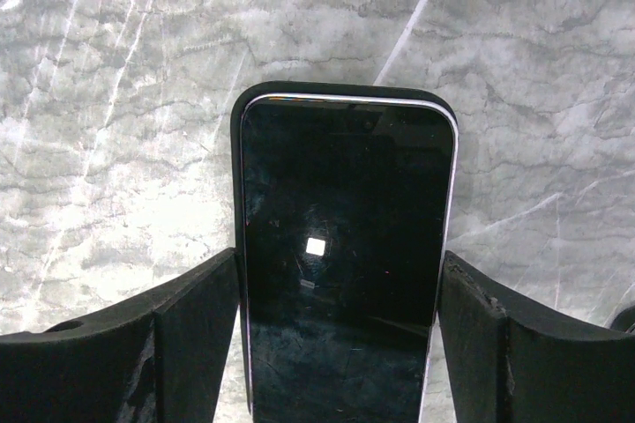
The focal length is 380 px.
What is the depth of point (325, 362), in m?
0.15
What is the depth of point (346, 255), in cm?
13.7
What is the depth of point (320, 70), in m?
0.13
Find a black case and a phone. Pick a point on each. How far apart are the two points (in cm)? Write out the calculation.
Black case: pixel (287, 87), depth ≈ 12.4 cm
Phone: pixel (344, 149), depth ≈ 12.6 cm
Offset in the image plane ≈ 2.7 cm
Depth offset = 12.6 - 12.4 = 0.2 cm
Total distance = √(offset in the image plane² + depth offset²) = √(2.7² + 0.2²) = 2.7 cm
